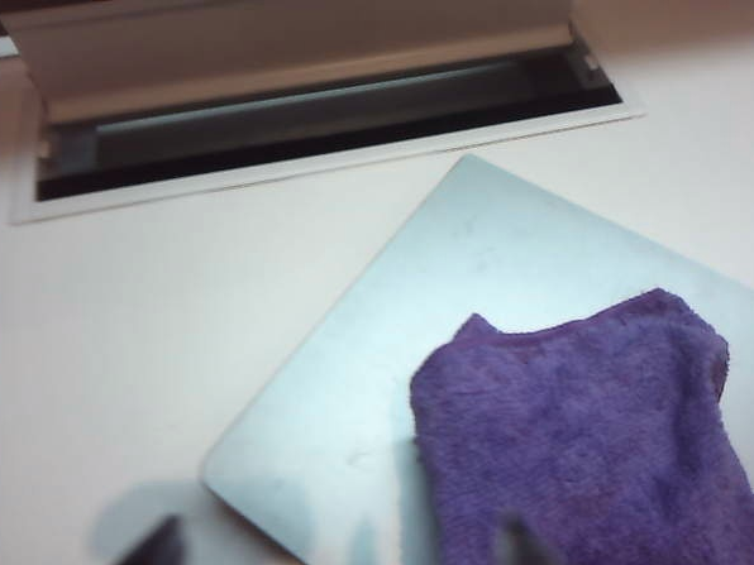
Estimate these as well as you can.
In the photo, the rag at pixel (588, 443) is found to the right of the gripper.
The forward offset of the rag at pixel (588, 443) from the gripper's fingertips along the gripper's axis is 9.0 cm.
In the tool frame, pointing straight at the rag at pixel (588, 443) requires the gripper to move down.
